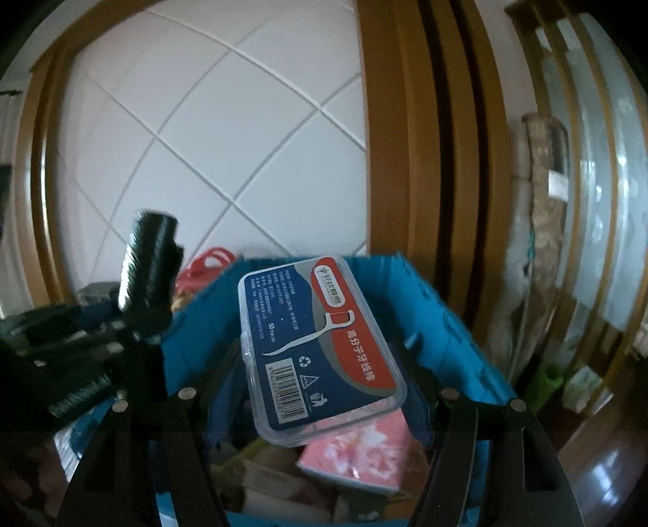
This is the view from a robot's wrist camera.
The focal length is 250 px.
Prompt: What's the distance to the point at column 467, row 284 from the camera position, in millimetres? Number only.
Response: 727

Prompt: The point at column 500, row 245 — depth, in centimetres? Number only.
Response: 67.8

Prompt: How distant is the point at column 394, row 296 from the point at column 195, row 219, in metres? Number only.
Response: 0.672

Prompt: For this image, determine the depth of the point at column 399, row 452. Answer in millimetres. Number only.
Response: 156

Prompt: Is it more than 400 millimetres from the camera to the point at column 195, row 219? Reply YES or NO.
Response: YES.

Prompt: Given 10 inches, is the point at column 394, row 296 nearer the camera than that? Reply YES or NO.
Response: NO.

